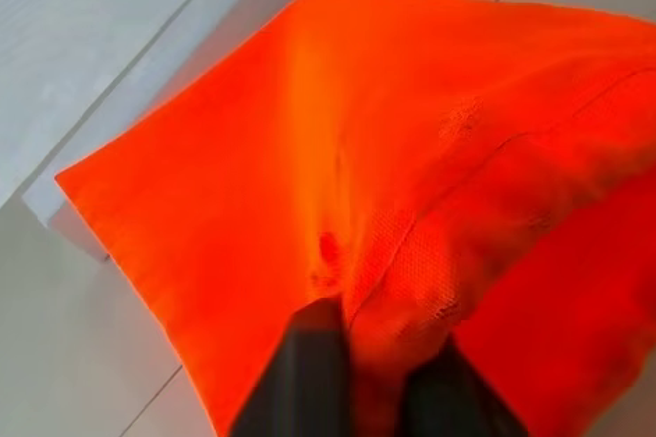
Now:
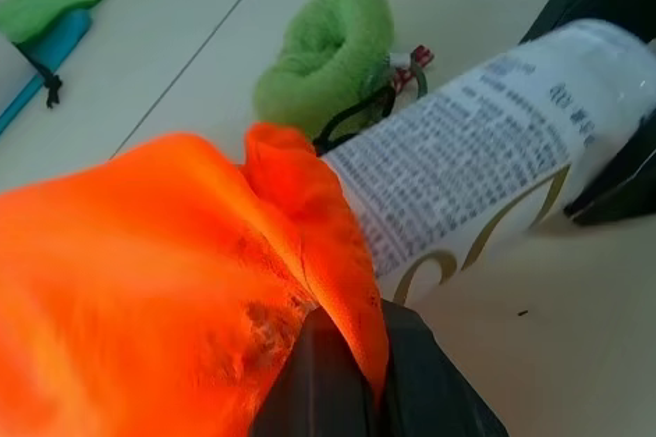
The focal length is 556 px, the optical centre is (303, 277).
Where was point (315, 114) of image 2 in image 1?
out of view
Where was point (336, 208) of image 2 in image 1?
moved
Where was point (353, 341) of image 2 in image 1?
moved
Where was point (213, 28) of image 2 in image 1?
out of view
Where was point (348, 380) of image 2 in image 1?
on the gripper
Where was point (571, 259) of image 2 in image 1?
out of view
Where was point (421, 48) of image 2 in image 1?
out of view
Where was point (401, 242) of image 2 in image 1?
out of view
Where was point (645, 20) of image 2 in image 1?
out of view
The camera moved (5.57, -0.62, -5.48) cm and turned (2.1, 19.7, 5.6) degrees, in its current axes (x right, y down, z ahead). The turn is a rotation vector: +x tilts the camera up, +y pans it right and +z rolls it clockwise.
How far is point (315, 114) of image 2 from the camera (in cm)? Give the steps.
In image 1: out of view, so can't triangulate
Estimated depth ≈ 18.8 cm
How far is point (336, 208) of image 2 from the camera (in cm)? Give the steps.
In image 1: it moved, so can't triangulate
Estimated depth ≈ 10.9 cm
